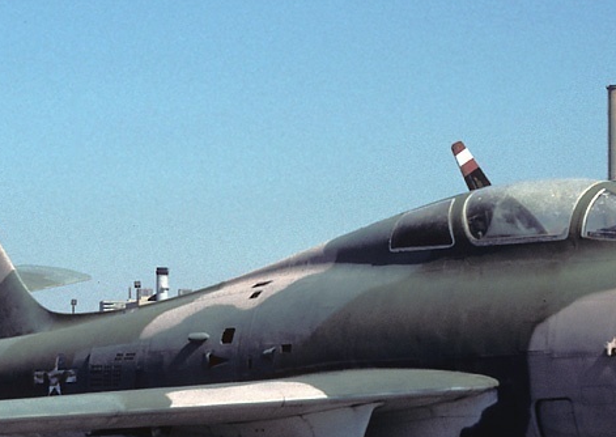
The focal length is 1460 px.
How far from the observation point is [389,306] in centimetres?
1326

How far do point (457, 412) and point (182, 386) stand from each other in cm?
332

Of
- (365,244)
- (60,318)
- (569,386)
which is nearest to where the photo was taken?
(569,386)

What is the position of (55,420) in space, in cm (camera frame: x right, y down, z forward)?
(-214, 171, 1229)

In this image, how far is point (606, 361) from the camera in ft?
37.9

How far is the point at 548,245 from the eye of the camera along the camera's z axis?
1259cm

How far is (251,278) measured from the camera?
15189mm

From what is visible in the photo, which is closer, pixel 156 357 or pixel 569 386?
pixel 569 386

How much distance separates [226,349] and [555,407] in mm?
3765

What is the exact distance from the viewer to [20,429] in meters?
12.5

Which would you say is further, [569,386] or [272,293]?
[272,293]

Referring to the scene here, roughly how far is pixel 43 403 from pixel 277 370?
88.6 inches

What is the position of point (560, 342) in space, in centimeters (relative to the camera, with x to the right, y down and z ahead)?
(207, 101, 1188)

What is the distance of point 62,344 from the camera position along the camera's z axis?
639 inches

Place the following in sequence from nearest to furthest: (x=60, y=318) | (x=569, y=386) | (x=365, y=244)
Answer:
(x=569, y=386), (x=365, y=244), (x=60, y=318)

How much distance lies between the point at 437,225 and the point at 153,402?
3.07m

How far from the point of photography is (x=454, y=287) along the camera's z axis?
42.4 ft

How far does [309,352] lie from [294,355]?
6.8 inches

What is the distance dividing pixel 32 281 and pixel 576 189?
872 cm

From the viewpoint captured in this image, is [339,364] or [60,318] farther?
[60,318]

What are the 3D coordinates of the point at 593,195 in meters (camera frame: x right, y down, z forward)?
(2.47, -0.20, 12.61)

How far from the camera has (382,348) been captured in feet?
43.0

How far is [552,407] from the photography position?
11875 millimetres
